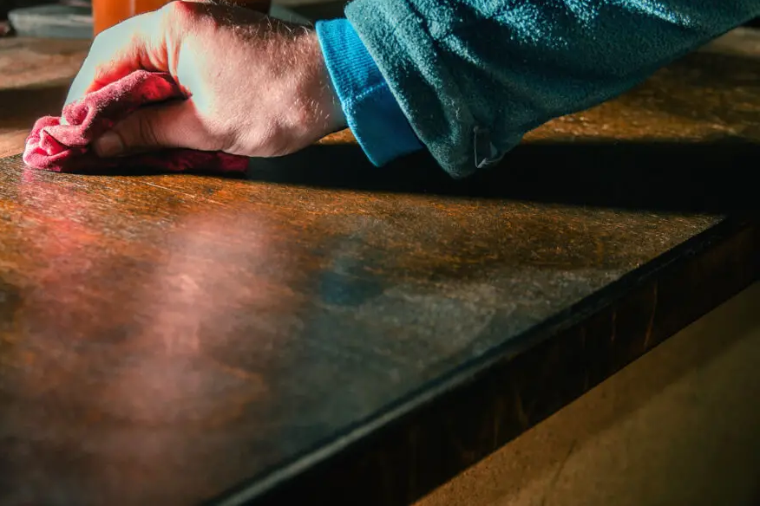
At what distance from the camera does the pink cloth at [101, 119] appear?
30.6 in
